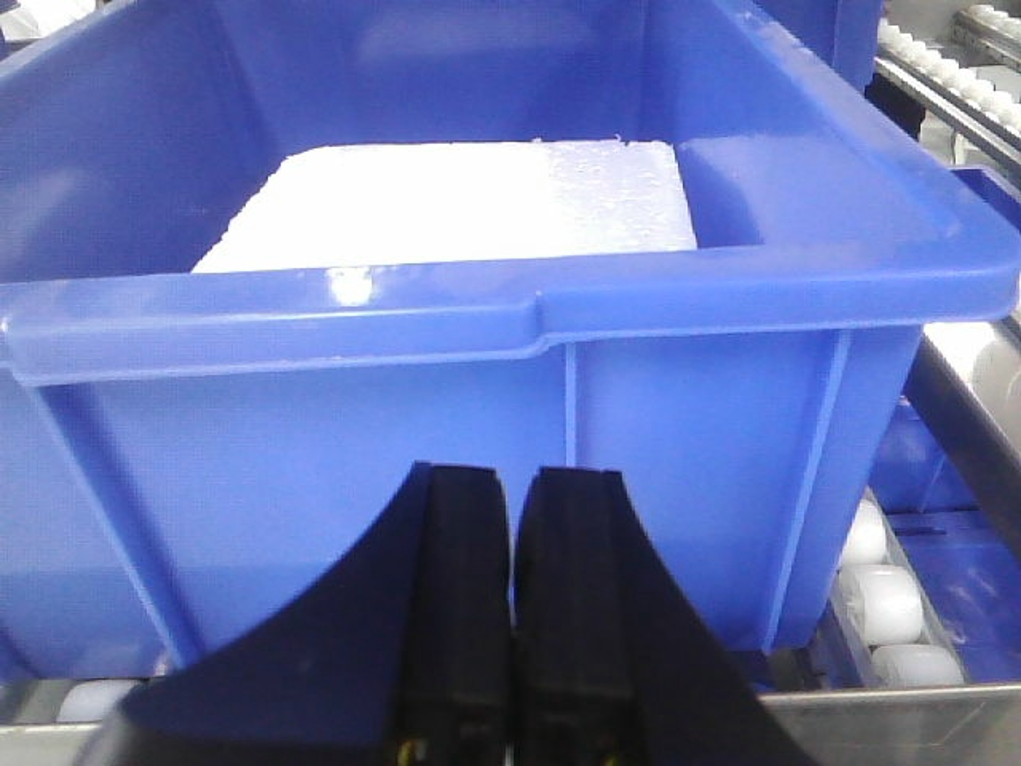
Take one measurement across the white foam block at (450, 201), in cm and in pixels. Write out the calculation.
Physical span ≈ 24.3 cm
Opposite edges: (242, 210), (682, 191)
Span in the image = sqrt((682 - 242)^2 + (210 - 191)^2) = 440 px
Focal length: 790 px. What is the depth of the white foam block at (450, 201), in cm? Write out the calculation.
Depth = focal length * physical span / span in the image = 790 * 24.3 / 440 = 43.6 cm
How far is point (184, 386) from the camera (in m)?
0.200
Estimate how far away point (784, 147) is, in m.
0.277
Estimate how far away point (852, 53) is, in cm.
58.3
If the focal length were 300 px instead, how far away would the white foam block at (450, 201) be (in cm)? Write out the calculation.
Depth = focal length * physical span / span in the image = 300 * 24.3 / 440 = 16.6 cm
